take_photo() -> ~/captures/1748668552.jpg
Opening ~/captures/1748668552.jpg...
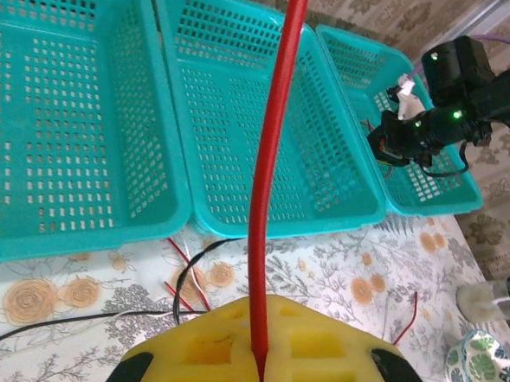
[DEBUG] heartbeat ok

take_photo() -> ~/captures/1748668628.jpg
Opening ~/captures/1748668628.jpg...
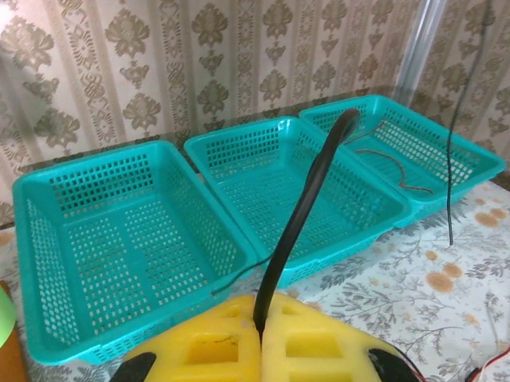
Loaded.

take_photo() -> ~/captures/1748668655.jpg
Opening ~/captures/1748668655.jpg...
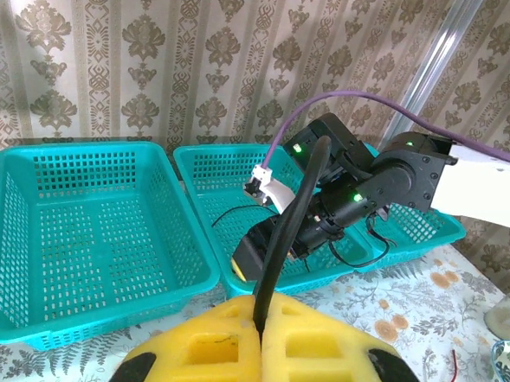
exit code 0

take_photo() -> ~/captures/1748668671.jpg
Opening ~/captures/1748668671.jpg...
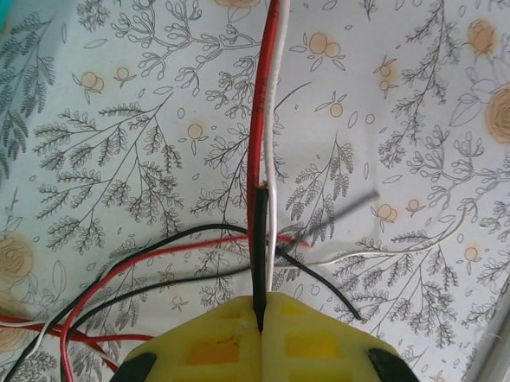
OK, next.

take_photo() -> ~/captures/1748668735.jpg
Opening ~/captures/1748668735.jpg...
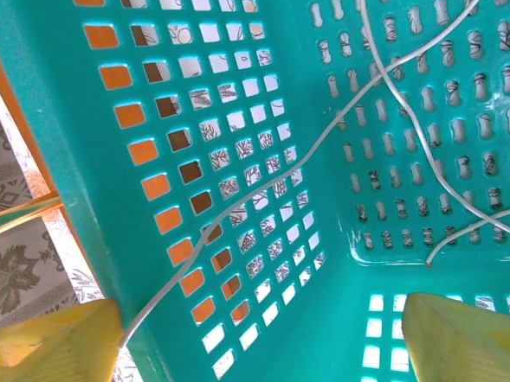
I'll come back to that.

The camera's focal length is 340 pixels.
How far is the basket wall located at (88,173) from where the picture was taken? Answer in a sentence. From the look of it, the basket wall located at (88,173) is 3 inches from the camera.
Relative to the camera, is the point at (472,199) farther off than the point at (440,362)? yes
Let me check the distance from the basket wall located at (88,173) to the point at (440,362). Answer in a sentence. The point at (440,362) lies at a distance from the basket wall located at (88,173) of about 4 inches.
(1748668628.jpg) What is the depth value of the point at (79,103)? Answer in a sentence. Looking through the camera, the point at (79,103) is about 22 inches away.
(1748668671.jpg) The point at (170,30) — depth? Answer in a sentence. Along the camera's viewing axis, the point at (170,30) is 8 inches out.
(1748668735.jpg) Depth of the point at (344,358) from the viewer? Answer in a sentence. The point at (344,358) lies at roughly 5 inches from the camera.
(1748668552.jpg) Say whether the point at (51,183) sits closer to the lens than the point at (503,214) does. yes
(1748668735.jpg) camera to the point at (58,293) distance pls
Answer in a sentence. The range from the camera to the point at (58,293) is 15 inches.
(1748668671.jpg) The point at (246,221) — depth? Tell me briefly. The scene depth at the point at (246,221) is 8 inches.
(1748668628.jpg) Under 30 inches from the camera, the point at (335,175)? yes
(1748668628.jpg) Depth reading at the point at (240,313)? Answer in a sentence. The image puts the point at (240,313) at a depth of 3 inches.
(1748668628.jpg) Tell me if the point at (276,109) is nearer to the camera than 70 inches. yes
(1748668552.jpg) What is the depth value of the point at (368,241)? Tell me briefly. The depth of the point at (368,241) is 21 inches.
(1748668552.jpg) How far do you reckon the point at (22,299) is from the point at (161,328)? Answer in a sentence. The distance separating the point at (22,299) and the point at (161,328) is roughly 5 inches.
